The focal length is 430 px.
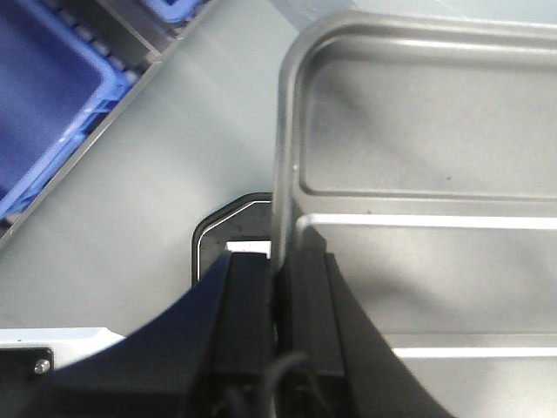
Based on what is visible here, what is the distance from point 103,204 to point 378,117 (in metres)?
0.94

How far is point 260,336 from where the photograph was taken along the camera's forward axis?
3.27 inches

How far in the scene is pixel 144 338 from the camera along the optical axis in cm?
7.4

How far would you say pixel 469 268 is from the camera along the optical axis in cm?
14.5

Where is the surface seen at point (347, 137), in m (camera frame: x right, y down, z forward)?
(0.025, -0.017, 0.135)

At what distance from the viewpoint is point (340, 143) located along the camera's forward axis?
136 mm

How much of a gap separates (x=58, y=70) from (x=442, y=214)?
0.72 m

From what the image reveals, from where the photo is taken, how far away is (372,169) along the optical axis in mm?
139

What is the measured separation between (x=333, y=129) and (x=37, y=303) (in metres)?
1.10

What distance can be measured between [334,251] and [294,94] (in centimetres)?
5.4

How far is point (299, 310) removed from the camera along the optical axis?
88 mm

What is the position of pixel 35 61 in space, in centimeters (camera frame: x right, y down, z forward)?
(-38.9, -21.5, 72.3)

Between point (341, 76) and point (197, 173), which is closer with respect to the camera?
point (341, 76)

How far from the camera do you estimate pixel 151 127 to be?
98.2cm

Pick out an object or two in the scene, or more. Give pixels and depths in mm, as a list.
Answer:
- blue crate (43, 105): 761 mm

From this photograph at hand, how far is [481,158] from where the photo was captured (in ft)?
0.47

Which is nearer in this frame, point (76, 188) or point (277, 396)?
point (277, 396)

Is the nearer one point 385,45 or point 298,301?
point 298,301
